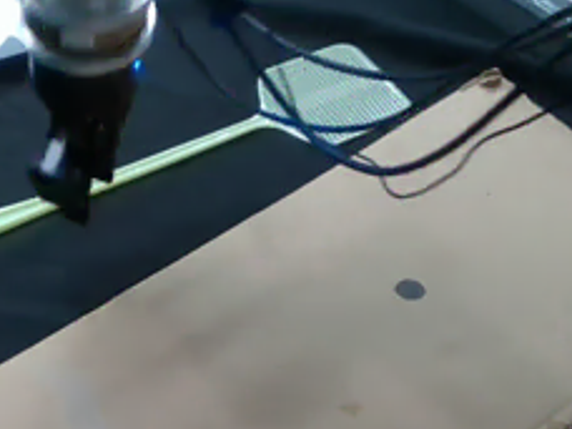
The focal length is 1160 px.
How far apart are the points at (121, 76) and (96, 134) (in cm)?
5.9
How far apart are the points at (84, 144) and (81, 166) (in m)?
0.024
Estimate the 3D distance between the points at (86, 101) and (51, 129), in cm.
3.8
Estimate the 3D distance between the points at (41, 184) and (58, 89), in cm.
7.3
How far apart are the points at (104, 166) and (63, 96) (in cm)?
13.9
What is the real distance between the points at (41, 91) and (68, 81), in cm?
3.0
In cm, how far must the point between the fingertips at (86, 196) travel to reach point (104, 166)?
2.6
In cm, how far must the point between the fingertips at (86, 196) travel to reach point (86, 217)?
3.0
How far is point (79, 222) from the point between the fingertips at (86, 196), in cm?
3.3
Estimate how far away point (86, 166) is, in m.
0.810
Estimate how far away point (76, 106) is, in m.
0.751
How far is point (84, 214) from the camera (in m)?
0.856
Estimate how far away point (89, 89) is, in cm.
73.9
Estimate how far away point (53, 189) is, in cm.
78.8
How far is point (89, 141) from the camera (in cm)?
79.7
